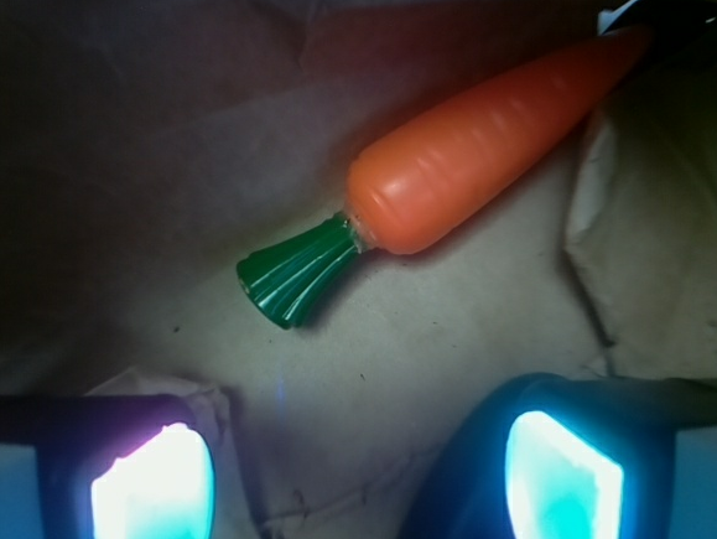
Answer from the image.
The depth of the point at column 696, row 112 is 103 mm.
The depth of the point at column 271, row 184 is 102 mm.
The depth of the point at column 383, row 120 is 98 mm.
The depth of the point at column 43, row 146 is 68 mm.
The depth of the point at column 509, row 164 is 93 mm.
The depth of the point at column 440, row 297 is 108 mm.
